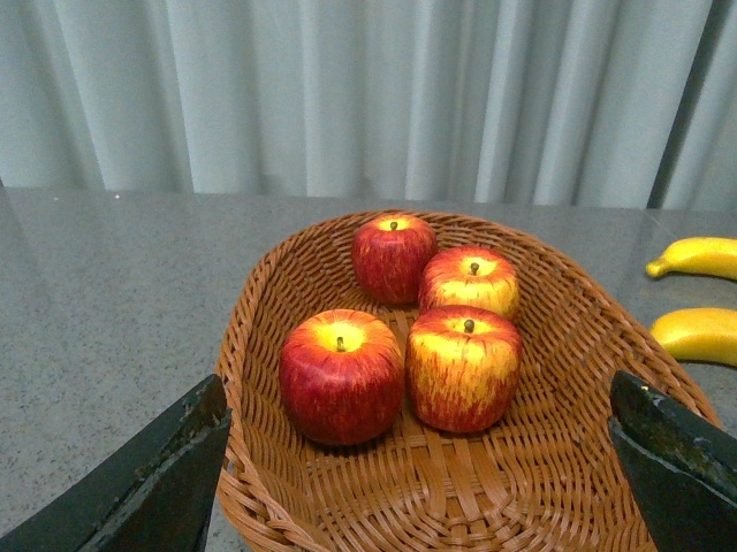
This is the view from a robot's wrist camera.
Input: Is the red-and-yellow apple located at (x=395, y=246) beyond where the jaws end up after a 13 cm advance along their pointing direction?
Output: Yes
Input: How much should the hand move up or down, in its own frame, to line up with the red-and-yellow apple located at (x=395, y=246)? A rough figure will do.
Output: Down: 8 cm
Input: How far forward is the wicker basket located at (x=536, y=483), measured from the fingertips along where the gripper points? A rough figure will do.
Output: ~8 cm
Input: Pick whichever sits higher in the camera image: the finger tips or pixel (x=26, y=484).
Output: The finger tips
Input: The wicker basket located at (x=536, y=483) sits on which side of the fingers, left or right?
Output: Right
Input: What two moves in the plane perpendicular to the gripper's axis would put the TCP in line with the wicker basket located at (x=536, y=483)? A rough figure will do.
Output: Right: 8 cm / down: 14 cm
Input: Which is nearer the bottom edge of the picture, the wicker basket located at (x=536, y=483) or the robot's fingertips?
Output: The wicker basket located at (x=536, y=483)
